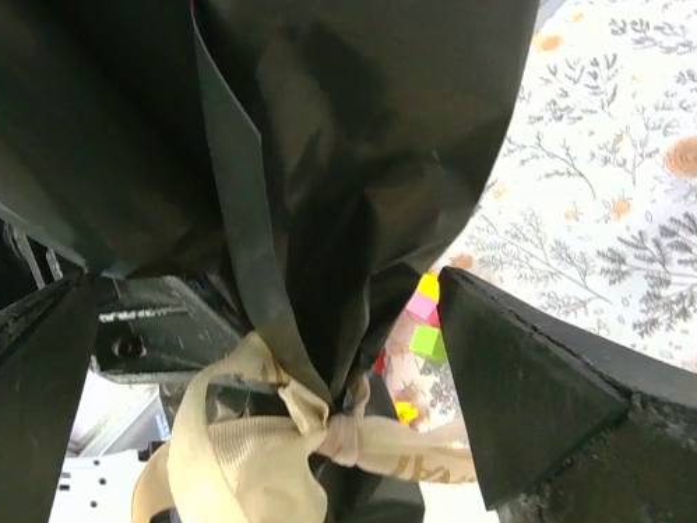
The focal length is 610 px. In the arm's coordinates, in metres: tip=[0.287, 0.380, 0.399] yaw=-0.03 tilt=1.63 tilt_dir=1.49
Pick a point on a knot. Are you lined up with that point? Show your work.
Knot: at (340, 446)
Spot straight below the gripper: (266, 282)
Offset right in the image ≈ -0.007 m, ignoring height (the point only appears right of the landing spot because of the viewpoint)
Offset up in the image ≈ -0.027 m
Image right, in the arm's axes = (cos(yaw), sin(yaw)) = (cos(-0.03), sin(-0.03)) = (1.000, -0.030)
Image up, in the arm's axes = (-sin(yaw), cos(yaw)) = (0.030, 1.000)
Move = offset right × image right + offset up × image up = -0.007 × (1.000, -0.030) + (-0.027) × (0.030, 1.000) = (-0.008, -0.027) m
New position = tip + move = (0.287, 0.380) + (-0.008, -0.027) = (0.279, 0.353) m
Distance to move = √((-0.008)² + (-0.027)²) = 0.028 m
Lined up (within 0.02 m)? 0.028 ≥ 0.02, so no
